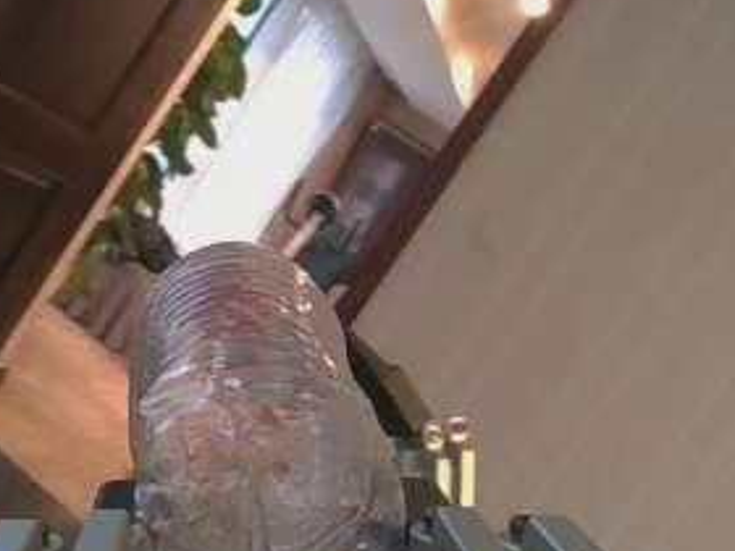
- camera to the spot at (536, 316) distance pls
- 2.72 metres.
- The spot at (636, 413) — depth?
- 2.68 metres.
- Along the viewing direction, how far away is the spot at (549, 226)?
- 2.73 metres.
